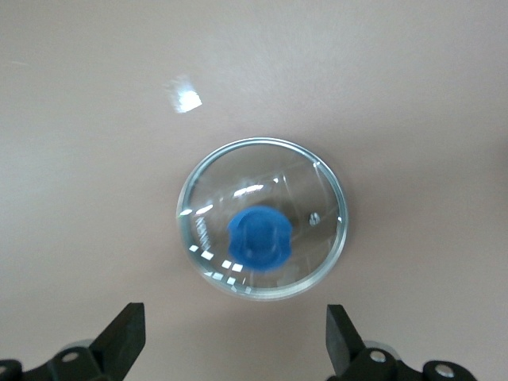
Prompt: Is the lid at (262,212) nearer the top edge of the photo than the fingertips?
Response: Yes.

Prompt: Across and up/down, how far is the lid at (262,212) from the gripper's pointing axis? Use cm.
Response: You'd move 1.5 centimetres to the right and 3.7 centimetres up.

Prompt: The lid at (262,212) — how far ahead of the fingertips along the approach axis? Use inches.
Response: Close to 4.2 inches.

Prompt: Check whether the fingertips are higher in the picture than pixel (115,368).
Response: Yes.

